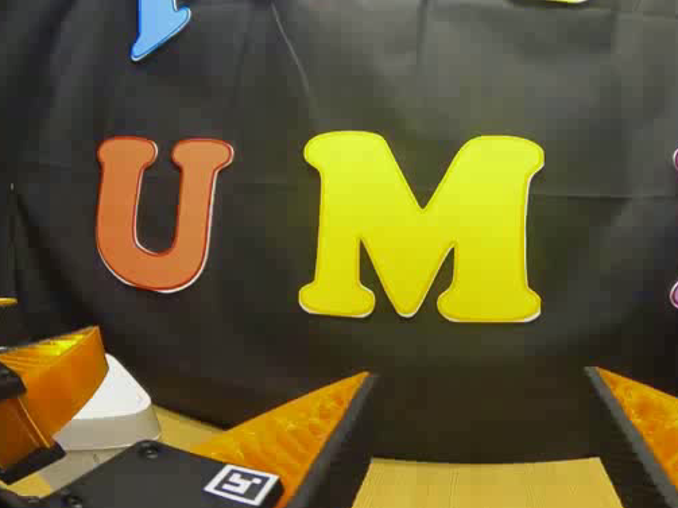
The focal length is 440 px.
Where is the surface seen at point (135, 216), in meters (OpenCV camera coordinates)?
(-0.381, -0.057, 0.727)

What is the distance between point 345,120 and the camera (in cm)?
62.9

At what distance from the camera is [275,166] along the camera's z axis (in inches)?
26.02

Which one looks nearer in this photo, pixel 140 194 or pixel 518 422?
pixel 518 422

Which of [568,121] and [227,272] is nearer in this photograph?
[568,121]

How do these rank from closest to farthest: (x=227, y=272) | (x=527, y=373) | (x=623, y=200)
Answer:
(x=623, y=200) < (x=527, y=373) < (x=227, y=272)

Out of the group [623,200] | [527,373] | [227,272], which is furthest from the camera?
[227,272]

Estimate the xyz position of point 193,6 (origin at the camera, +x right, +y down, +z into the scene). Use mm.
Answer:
(-338, -513, 692)

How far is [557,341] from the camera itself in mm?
561

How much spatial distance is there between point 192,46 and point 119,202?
34.6 centimetres

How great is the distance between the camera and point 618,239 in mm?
524

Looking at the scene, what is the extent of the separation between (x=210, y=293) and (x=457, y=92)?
535mm

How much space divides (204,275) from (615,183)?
0.666 metres

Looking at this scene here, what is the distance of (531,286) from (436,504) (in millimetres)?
439

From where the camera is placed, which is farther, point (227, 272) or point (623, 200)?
point (227, 272)

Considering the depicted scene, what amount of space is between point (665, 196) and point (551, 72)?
287mm

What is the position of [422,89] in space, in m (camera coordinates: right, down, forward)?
(0.117, -0.280, 0.597)

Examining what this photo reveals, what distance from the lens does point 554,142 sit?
544 millimetres

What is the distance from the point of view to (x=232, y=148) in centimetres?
67.9

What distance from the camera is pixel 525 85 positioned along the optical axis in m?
0.557

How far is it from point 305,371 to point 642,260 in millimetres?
556

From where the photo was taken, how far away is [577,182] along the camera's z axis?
536 millimetres

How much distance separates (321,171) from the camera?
638mm
